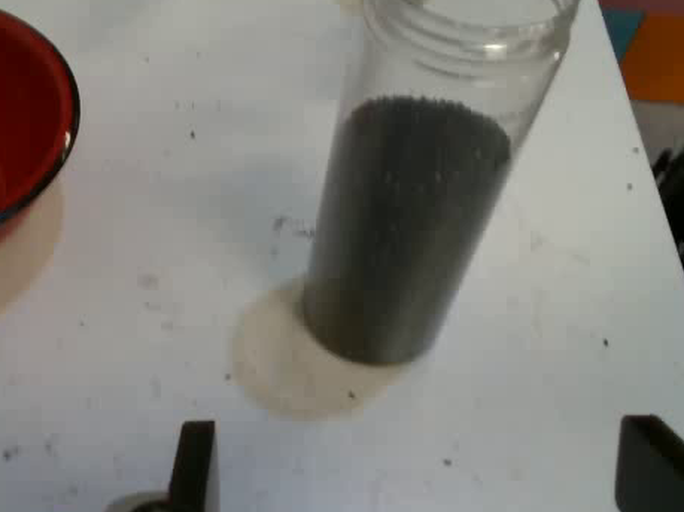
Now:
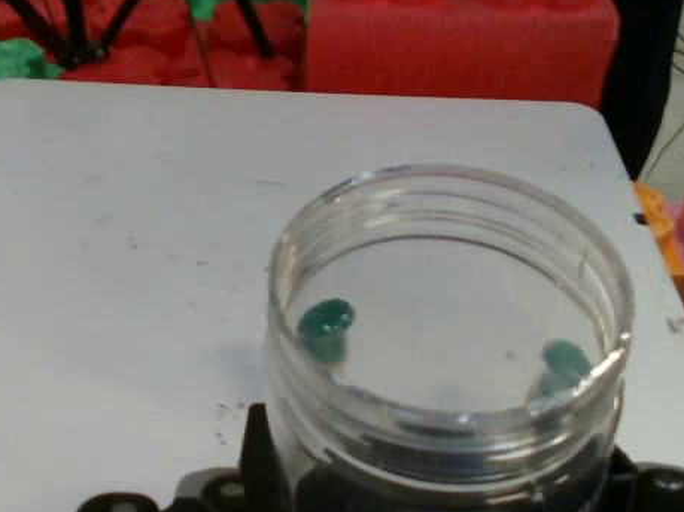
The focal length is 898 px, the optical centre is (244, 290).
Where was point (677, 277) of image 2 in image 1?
out of view
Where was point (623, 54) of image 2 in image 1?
out of view
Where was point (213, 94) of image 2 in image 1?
out of view
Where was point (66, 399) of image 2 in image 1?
out of view
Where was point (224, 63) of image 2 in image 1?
out of view
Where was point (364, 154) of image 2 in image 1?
out of view
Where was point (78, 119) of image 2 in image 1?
out of view
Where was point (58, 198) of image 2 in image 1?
out of view
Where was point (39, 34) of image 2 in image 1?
out of view
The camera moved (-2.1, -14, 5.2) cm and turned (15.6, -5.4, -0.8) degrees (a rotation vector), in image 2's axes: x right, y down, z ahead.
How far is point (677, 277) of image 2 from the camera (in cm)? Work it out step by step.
Match in image 1: out of view, so can't triangulate
Estimated depth ≈ 104.4 cm
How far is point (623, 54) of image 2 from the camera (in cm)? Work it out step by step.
Match in image 1: out of view, so can't triangulate
Estimated depth ≈ 115.5 cm
